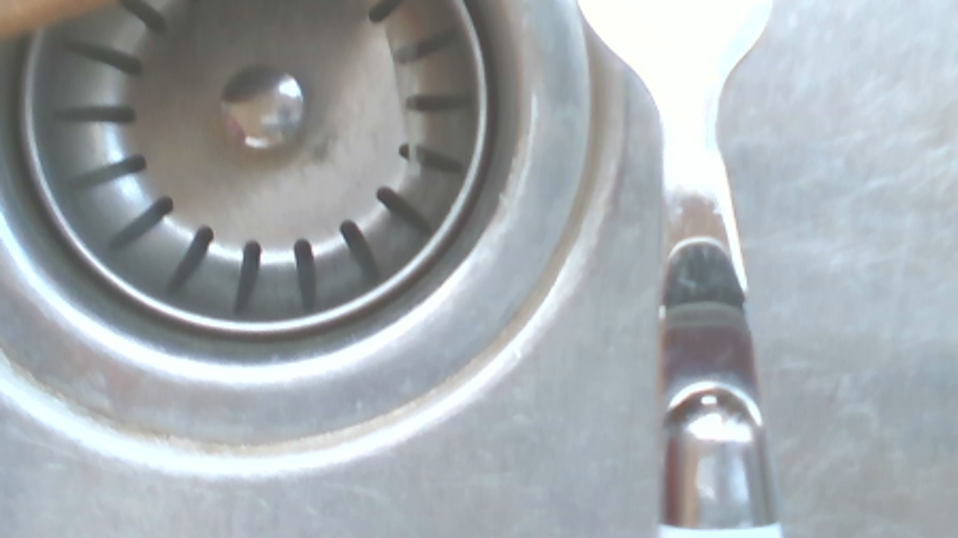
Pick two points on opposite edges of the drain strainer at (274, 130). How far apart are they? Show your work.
True size: about 7.5 cm
Edges: (72, 245), (470, 21)
Size in the image = sqrt((470 - 72)^2 + (245 - 21)^2) = 457 px
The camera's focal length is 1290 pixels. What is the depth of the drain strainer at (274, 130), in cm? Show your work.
Depth = focal length * true size / size in the image = 1290 * 7.5 / 457 = 21.2 cm
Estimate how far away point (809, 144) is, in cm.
20.1
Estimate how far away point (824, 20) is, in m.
0.201
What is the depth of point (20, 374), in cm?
20.5
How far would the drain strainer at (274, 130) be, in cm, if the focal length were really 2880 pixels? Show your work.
Depth = focal length * true size / size in the image = 2880 * 7.5 / 457 = 47.3 cm
